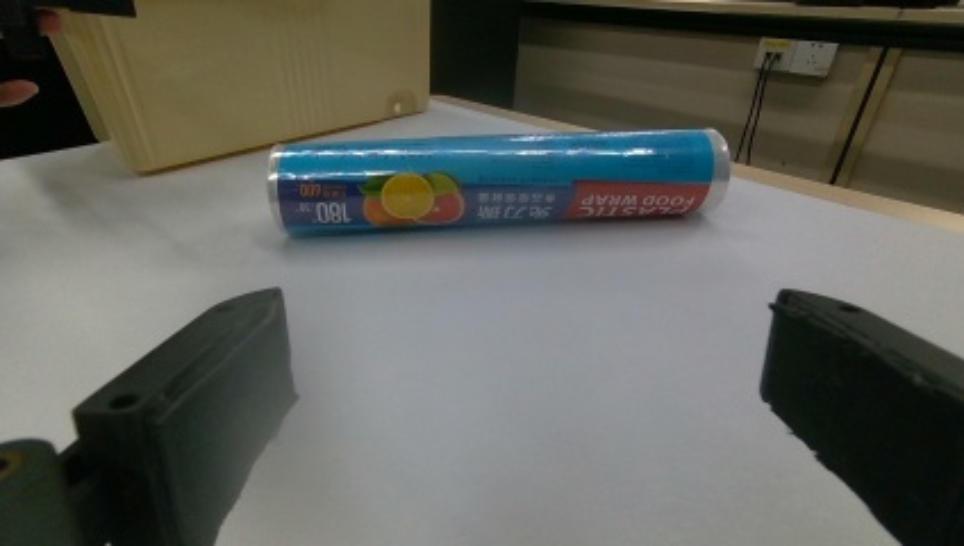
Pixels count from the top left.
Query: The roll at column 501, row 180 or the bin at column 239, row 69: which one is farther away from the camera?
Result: bin
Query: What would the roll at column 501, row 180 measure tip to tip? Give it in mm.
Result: 301
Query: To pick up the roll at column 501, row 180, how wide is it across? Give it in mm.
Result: 59
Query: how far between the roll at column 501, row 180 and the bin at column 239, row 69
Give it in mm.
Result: 278
